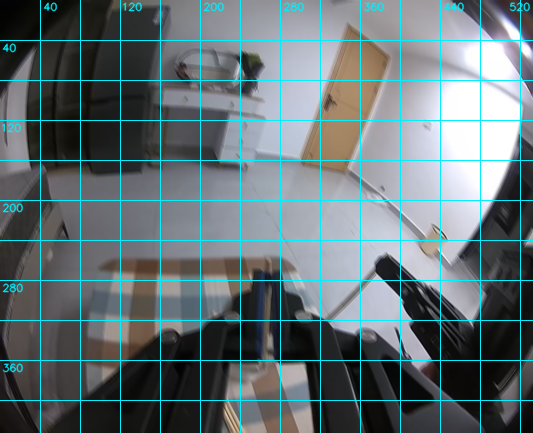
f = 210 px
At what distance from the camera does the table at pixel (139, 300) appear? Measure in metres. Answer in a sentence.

It's about 0.39 metres away.

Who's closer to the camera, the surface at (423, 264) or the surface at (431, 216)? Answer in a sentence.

I'd say the surface at (423, 264).

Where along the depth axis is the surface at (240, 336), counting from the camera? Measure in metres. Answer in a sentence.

The camera is 0.07 metres from the surface at (240, 336).

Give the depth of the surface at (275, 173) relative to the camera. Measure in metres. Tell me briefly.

Approximately 2.12 metres.

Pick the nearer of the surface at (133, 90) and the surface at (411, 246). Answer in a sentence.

The surface at (133, 90) is closer to the camera.

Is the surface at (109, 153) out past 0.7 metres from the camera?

Yes

